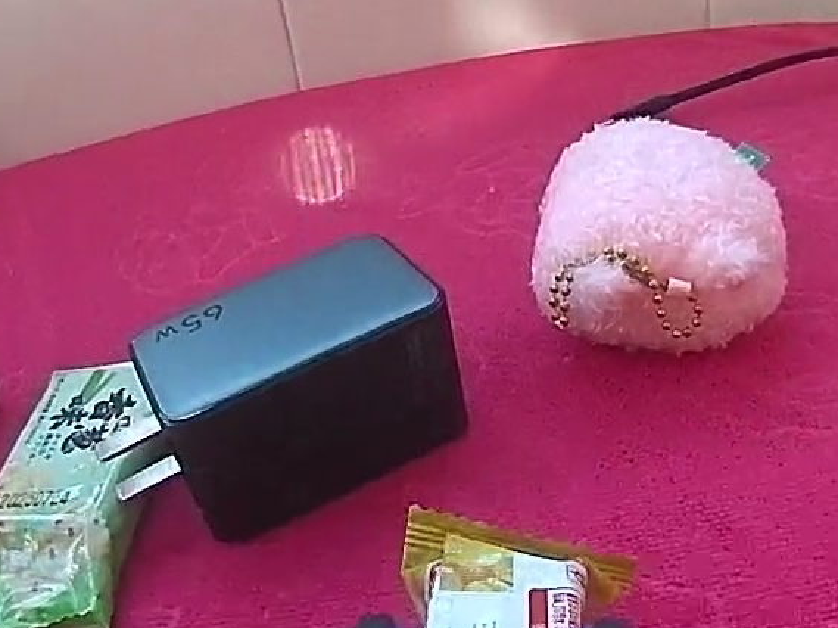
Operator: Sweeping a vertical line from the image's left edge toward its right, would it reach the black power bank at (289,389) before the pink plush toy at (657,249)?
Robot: yes
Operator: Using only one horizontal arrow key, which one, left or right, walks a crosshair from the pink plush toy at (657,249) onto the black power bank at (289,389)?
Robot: left
